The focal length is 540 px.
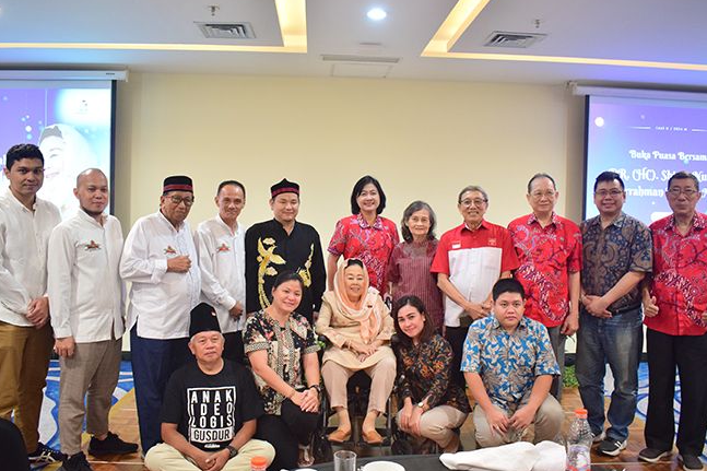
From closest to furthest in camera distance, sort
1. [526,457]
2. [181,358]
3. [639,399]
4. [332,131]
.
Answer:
1. [526,457]
2. [181,358]
3. [639,399]
4. [332,131]

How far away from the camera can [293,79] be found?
17.5ft

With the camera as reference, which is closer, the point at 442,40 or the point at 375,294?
the point at 375,294

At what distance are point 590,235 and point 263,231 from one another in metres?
2.06

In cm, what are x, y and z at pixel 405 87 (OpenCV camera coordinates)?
(52, -147, 540)

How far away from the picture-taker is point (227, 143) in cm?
531

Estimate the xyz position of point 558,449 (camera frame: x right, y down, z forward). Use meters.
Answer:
(0.70, 0.73, 1.85)

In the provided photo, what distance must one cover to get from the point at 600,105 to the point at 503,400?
147 inches

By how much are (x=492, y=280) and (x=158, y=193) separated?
3.48m

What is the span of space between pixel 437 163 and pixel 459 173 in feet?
0.80

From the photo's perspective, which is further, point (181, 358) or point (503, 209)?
point (503, 209)

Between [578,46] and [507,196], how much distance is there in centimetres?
167

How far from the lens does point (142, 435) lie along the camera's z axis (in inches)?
122

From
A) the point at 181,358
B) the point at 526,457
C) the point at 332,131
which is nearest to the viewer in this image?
the point at 526,457

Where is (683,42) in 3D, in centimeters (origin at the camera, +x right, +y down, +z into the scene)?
(255, -149, 419)

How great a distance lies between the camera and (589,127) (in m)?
5.42

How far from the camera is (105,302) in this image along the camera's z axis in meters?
3.01

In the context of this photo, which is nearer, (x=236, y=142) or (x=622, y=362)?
(x=622, y=362)

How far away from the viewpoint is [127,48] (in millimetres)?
4515

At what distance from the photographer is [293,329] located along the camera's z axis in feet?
9.90

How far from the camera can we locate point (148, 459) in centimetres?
258

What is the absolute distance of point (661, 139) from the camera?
5546 millimetres

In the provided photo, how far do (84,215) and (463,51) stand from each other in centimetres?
316
